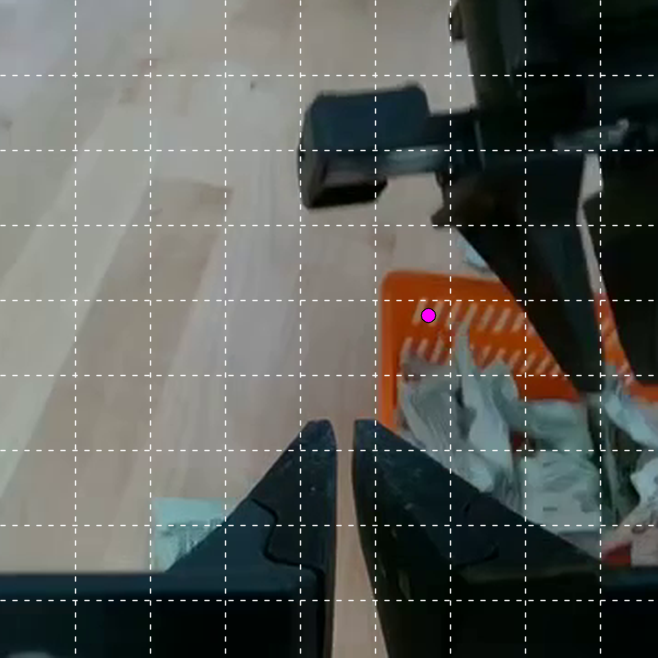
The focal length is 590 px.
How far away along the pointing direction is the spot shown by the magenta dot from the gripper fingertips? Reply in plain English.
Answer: Counting only the direction the gripper points, the spot shown by the magenta dot is ahead of the jaw tips by 0.141 metres.
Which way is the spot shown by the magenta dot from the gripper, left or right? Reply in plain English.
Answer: Aligning the TCP with the spot shown by the magenta dot requires a shift to the right.
